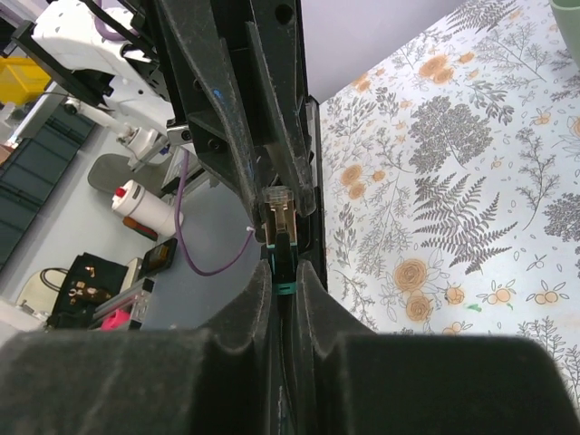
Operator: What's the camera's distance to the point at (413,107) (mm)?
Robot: In this image, the depth of the point at (413,107) is roughly 549 millimeters.
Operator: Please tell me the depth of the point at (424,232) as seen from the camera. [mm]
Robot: From the lens, the point at (424,232) is about 419 millimeters away.
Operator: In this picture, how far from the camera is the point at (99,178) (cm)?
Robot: In camera coordinates, the point at (99,178) has a depth of 238.3 centimeters.
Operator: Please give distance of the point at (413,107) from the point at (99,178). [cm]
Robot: A string stretched from the point at (413,107) to the point at (99,178) would measure 235.8 centimeters.
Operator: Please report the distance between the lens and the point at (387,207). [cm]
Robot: The range from the camera to the point at (387,207) is 47.9 centimeters.
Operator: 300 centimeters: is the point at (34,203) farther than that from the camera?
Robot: No.
